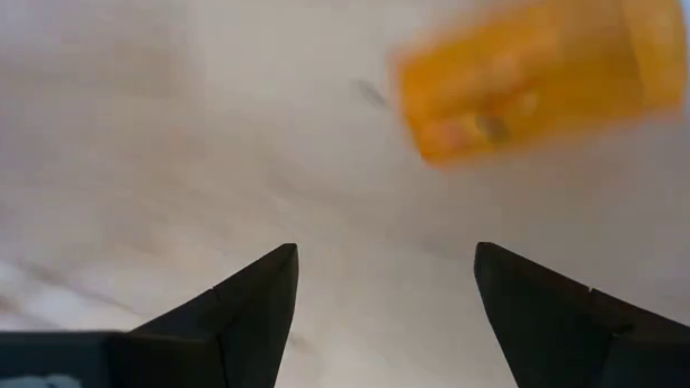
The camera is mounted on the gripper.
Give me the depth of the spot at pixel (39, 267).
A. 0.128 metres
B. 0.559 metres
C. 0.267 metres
C
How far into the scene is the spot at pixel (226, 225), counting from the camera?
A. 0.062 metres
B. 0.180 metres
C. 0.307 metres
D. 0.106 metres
B
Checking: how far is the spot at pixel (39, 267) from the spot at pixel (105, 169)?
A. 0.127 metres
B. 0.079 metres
A
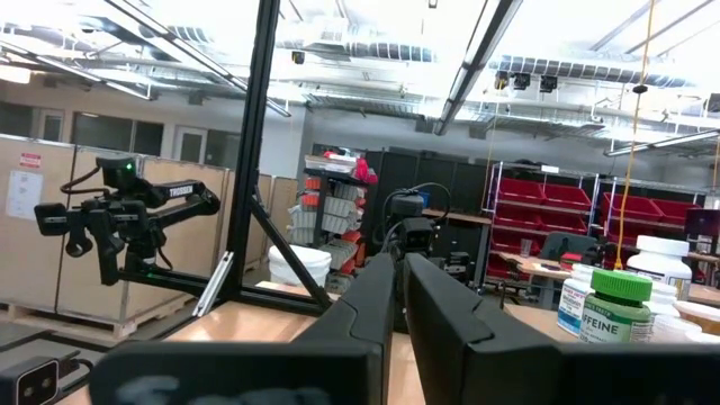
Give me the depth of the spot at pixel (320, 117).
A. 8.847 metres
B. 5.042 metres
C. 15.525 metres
B
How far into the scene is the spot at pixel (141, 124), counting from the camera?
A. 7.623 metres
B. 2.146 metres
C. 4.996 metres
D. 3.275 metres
C
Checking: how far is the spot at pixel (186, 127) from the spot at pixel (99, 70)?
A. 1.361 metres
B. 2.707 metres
A
